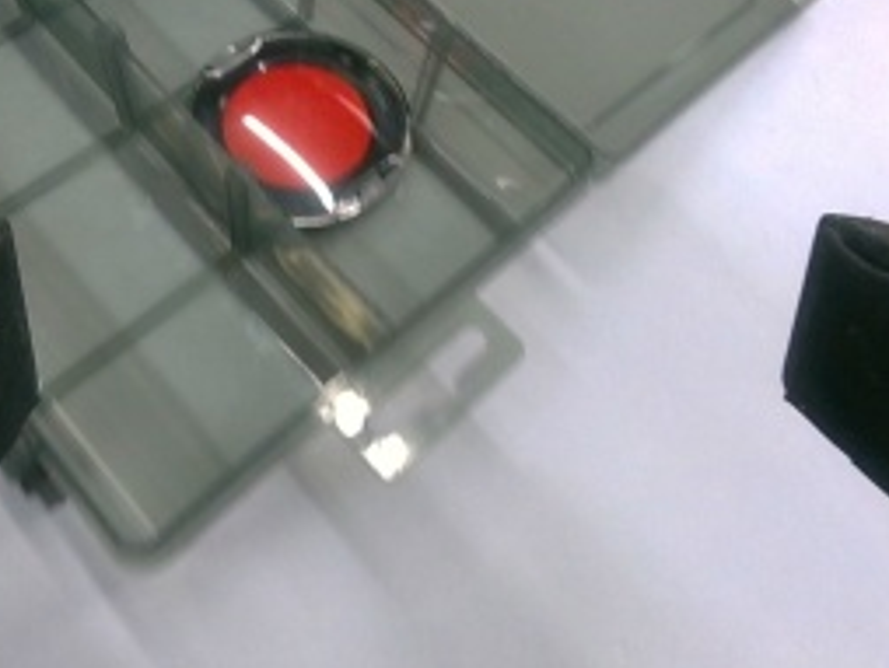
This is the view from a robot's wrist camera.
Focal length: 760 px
width of the round red-topped disc at (x=295, y=120) (centimeters):
4.1
